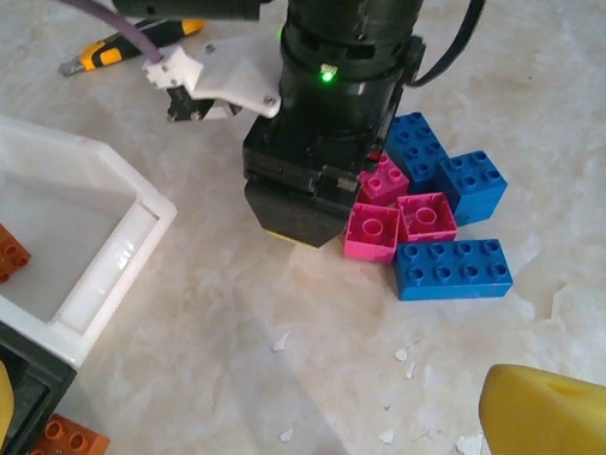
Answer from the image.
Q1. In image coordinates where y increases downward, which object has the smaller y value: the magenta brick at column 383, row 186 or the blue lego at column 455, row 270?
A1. The magenta brick

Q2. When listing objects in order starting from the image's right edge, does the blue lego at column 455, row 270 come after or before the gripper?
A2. Before

